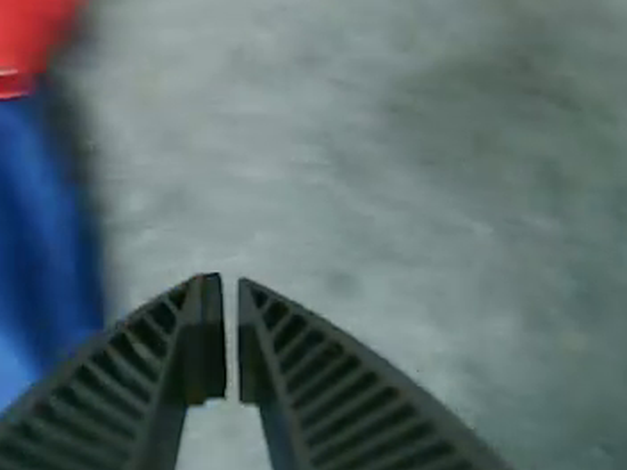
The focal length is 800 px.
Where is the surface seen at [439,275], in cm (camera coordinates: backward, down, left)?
(-26.2, 1.3, -4.0)

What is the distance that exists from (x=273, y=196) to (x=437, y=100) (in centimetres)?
6.4

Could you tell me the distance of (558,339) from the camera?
0.254m

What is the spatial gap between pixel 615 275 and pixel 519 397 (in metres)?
0.048

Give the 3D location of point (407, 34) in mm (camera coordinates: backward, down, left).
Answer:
(-271, -68, -32)

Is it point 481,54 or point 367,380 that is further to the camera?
point 481,54

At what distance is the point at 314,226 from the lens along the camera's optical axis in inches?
10.63

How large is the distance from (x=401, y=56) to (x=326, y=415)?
7.47 inches

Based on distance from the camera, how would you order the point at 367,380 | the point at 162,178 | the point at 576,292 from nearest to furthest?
the point at 367,380, the point at 576,292, the point at 162,178

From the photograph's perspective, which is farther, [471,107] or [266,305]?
[471,107]

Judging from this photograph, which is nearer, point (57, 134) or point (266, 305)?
point (266, 305)

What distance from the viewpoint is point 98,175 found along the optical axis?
0.286 meters

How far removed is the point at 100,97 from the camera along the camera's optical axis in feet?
0.948

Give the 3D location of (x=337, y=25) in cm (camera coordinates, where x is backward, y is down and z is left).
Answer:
(-27.5, -7.3, -0.9)

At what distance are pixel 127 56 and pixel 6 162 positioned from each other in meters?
0.065

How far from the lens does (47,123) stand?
29.1 centimetres

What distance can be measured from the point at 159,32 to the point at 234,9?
2.9cm

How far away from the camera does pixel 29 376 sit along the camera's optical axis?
0.232m

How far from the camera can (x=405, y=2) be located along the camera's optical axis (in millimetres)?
272

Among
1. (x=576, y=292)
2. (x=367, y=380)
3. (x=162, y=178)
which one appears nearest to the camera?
(x=367, y=380)

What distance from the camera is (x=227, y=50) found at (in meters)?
0.282

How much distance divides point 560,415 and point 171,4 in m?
0.190

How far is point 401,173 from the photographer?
0.267 m
